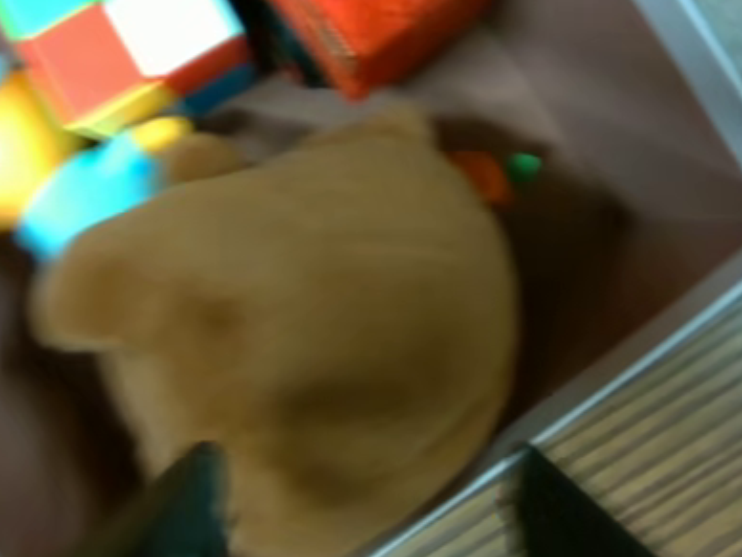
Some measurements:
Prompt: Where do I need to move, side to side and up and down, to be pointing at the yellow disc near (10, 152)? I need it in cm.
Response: left by 9.4; up by 2.4

